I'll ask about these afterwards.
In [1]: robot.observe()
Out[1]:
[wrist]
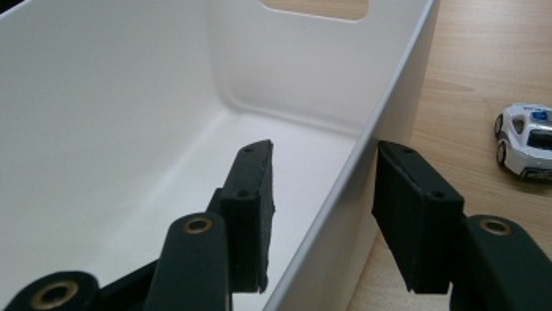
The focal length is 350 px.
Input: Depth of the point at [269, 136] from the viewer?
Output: 28 centimeters
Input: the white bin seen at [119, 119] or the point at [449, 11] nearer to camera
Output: the white bin seen at [119, 119]
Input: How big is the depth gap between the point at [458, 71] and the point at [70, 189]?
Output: 8 centimeters
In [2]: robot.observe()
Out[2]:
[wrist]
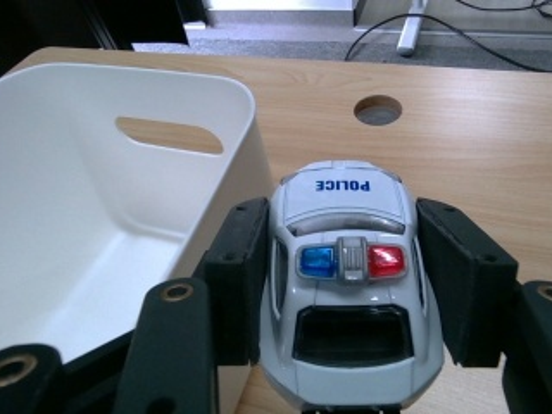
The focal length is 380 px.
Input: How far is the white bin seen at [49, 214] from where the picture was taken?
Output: 28 centimeters
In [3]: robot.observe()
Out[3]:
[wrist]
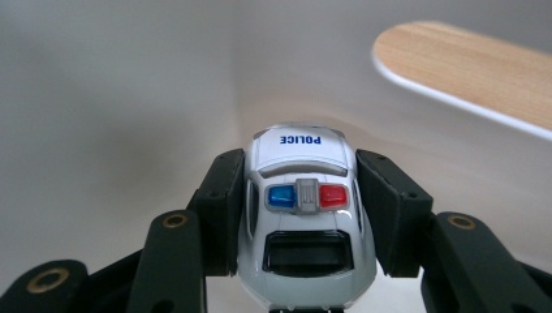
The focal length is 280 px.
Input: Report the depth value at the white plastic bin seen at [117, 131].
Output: 18 centimeters
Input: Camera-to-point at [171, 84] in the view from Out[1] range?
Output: 26 centimeters
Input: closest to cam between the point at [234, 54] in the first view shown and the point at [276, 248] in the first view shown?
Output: the point at [276, 248] in the first view shown
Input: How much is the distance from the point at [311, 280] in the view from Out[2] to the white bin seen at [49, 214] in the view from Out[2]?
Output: 28 centimeters
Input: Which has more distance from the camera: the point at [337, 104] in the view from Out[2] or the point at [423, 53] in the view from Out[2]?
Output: the point at [423, 53] in the view from Out[2]
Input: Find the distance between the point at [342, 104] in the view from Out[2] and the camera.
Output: 40 centimeters
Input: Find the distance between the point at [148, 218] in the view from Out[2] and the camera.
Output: 33 centimeters
